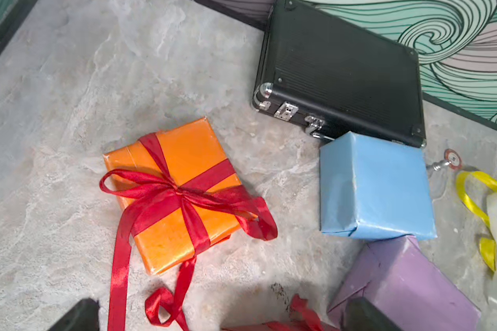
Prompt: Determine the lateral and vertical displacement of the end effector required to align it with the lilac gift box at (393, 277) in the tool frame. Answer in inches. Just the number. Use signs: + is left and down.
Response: -8.5, 7.4

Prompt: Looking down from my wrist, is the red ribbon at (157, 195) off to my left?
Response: yes

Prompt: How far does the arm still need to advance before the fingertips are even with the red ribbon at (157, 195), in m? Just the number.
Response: 0.177

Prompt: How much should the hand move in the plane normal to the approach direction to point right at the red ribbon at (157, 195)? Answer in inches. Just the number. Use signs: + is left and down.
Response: 2.7, 3.0

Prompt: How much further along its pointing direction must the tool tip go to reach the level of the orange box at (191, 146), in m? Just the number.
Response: 0.231

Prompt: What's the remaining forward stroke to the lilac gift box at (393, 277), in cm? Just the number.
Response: 16.9

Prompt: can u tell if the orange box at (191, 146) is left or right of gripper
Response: left

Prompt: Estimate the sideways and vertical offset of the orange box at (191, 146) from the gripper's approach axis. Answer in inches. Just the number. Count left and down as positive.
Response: 1.4, 1.8

